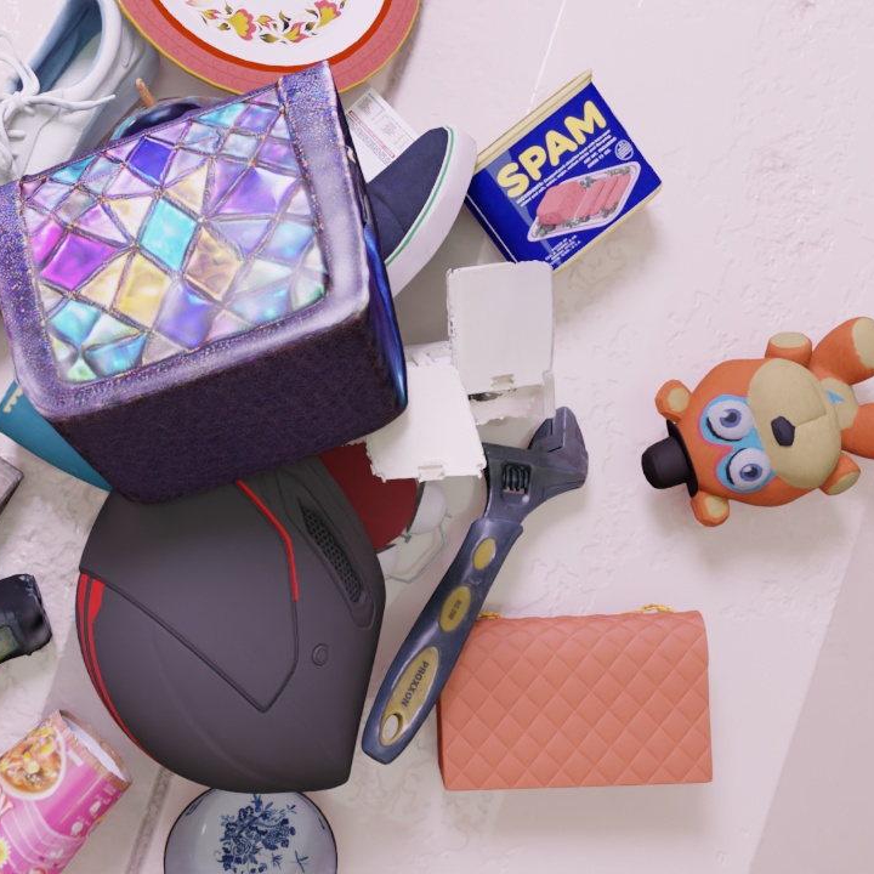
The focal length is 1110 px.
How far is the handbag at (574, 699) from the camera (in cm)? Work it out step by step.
Opposite edges: (437, 703), (708, 696)
Physical span ≈ 18.0 cm
Span in the image = √((708 − 437)² + (703 − 696)²) = 271 px
Depth = focal length × physical span / span in the image = 1110 × 18.0 / 271 = 73.7 cm
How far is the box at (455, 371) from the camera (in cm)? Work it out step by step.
Opposite edges: (459, 267), (458, 477)
Physical span ≈ 12.5 cm
Span in the image = √((459 − 458)² + (477 − 267)²) = 210 px
Depth = focal length × physical span / span in the image = 1110 × 12.5 / 210 = 66.1 cm
